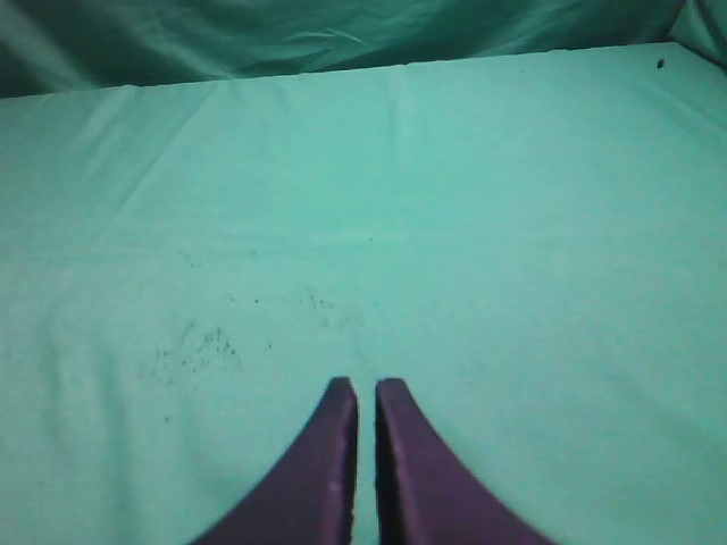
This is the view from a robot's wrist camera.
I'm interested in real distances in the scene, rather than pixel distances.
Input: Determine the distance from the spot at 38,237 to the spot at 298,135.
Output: About 24 centimetres.
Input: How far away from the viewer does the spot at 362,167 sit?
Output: About 47 centimetres.
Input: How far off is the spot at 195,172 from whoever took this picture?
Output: About 51 centimetres.
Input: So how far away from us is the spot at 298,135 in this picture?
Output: About 54 centimetres.
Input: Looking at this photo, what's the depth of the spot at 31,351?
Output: About 34 centimetres.
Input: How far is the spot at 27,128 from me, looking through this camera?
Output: About 66 centimetres.
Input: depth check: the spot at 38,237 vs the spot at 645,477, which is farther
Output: The spot at 38,237.
